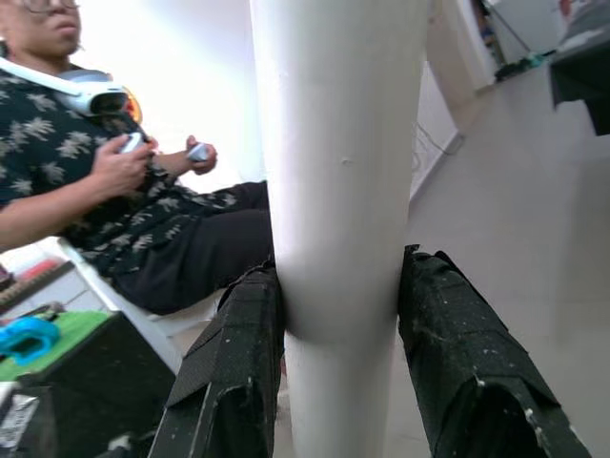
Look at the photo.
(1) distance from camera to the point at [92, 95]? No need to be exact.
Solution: Depth: 100 centimeters.
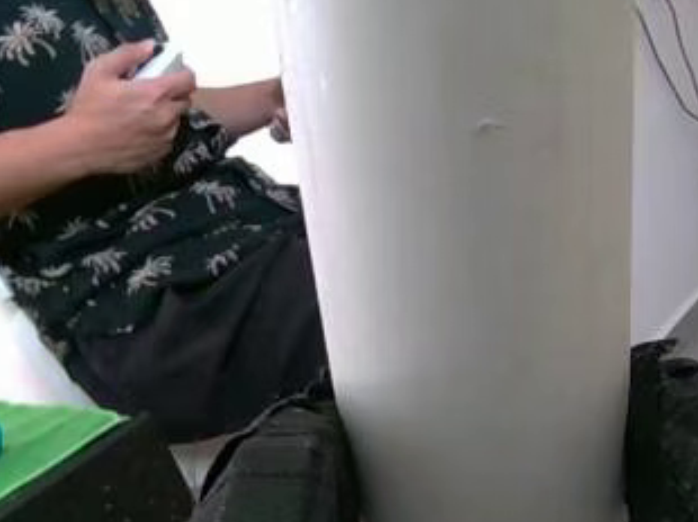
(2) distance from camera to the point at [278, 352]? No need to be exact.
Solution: Depth: 98 centimeters.
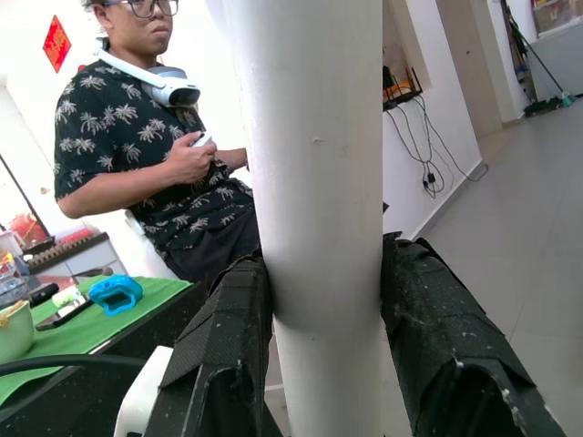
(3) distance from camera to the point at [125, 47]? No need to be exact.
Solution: Depth: 108 centimeters.
